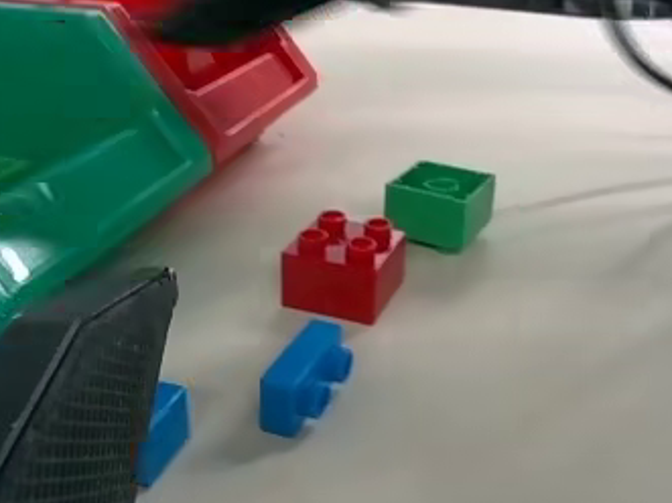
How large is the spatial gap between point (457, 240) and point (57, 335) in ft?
0.780

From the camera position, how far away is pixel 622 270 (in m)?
0.295

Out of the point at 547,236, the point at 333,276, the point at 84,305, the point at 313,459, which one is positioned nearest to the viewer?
the point at 84,305

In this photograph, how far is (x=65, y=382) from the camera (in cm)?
7.0

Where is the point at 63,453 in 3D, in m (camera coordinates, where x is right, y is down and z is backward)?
(-0.023, 0.017, -0.069)

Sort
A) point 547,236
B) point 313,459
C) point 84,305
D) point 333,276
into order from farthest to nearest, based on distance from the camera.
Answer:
1. point 547,236
2. point 333,276
3. point 313,459
4. point 84,305

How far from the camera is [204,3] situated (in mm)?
259

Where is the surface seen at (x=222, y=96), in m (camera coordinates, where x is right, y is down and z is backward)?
(-0.047, -0.065, -0.337)

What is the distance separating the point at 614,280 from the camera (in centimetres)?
28.8

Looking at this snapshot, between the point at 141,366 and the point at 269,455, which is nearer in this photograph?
the point at 141,366

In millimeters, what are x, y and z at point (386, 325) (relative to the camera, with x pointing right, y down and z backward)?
(17, 24, -262)

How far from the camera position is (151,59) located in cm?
30.1

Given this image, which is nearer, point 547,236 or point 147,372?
point 147,372

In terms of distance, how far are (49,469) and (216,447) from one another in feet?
0.474

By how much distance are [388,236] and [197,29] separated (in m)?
0.093

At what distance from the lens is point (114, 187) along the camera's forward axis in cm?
25.9

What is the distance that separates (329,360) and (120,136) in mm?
112

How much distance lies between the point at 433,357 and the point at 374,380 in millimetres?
22

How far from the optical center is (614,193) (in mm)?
357

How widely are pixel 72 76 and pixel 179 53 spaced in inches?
1.93

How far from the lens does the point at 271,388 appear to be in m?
0.205

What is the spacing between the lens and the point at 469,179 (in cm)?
31.9

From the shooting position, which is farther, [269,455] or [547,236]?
[547,236]
